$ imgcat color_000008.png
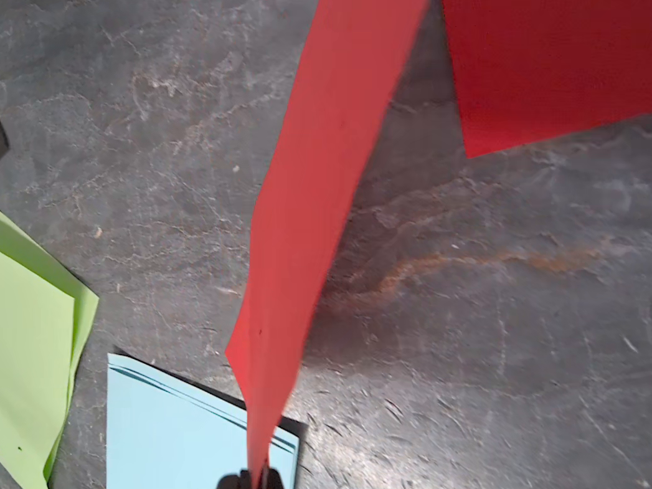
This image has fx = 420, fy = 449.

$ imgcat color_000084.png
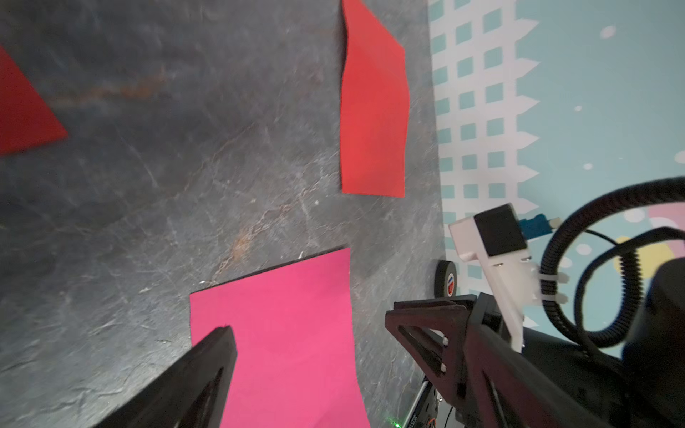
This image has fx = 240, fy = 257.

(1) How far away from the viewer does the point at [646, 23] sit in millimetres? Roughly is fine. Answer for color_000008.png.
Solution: 173
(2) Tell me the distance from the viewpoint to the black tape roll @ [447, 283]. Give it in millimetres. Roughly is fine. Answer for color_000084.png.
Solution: 469
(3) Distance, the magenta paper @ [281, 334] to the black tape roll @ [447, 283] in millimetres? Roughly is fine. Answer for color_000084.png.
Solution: 376
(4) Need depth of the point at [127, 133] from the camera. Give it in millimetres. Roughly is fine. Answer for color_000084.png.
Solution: 122
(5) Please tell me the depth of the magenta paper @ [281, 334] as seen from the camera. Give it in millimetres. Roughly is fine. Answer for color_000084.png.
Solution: 193
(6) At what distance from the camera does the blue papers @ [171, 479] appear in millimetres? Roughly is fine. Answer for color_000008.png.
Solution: 260
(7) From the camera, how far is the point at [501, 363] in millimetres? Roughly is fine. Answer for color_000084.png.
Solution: 74
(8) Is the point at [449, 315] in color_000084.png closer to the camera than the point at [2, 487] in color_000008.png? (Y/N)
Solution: Y.
